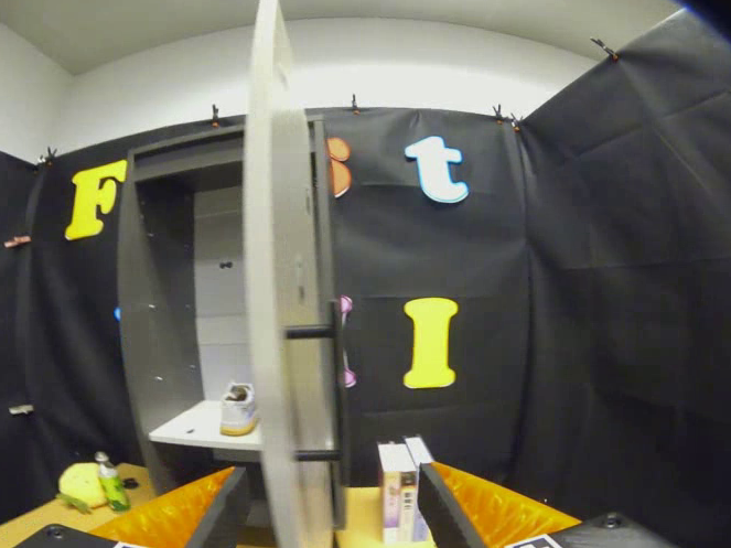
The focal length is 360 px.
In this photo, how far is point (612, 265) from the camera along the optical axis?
29.19 inches

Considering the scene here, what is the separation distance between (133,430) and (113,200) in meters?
0.86

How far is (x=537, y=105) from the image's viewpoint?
113.1cm

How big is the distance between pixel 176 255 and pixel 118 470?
822 mm

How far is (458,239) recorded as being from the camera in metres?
1.02

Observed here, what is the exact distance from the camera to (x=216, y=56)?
111.8cm

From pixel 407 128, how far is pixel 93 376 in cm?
134.3

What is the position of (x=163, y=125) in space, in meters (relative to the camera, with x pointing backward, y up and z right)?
(-1.055, 0.645, -0.697)

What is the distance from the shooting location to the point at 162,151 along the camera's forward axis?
555mm

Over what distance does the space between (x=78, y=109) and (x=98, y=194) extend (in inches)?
26.20

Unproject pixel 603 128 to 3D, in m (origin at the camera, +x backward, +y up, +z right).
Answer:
(-0.719, 0.458, 0.624)

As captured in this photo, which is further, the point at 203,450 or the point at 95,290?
the point at 95,290

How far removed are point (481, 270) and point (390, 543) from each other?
2.741ft

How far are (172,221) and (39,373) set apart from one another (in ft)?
2.83

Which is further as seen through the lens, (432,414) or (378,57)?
(378,57)

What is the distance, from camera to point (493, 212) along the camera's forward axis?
104.2 centimetres

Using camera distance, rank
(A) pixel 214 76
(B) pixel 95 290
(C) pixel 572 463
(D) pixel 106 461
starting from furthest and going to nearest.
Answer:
(A) pixel 214 76 → (B) pixel 95 290 → (C) pixel 572 463 → (D) pixel 106 461

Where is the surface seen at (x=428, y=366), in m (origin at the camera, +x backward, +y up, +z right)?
(-0.968, -0.292, 0.179)

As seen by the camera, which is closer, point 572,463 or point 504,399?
point 572,463

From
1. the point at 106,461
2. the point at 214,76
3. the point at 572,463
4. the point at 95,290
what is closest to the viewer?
the point at 106,461

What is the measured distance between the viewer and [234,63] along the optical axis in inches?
43.86

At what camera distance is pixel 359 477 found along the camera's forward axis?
0.92 meters

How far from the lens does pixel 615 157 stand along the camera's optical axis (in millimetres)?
703
